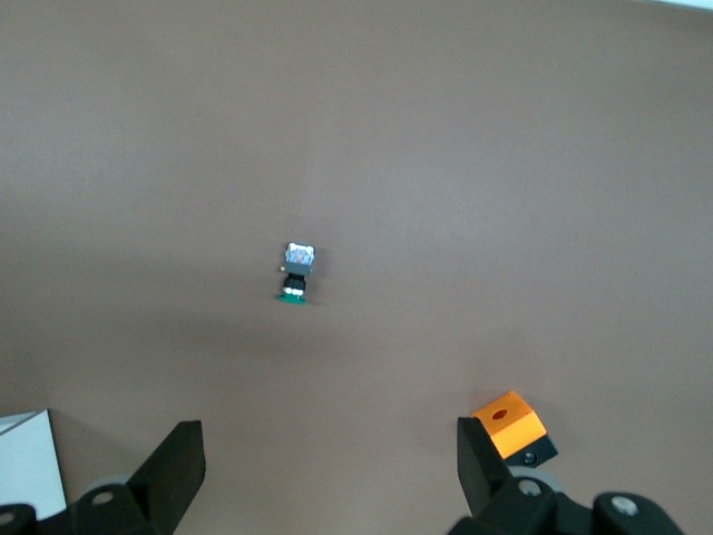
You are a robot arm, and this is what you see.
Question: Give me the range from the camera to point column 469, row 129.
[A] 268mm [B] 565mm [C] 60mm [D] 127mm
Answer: B

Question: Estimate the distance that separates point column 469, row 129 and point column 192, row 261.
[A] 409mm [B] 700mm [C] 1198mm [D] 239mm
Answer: A

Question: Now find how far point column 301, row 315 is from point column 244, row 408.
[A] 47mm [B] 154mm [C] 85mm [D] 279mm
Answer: B

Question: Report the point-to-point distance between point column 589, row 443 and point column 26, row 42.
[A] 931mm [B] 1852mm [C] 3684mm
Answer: A

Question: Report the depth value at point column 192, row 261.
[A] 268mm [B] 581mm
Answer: B

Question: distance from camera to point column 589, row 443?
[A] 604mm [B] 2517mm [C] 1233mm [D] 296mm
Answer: A

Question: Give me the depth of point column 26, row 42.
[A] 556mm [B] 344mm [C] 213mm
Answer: A

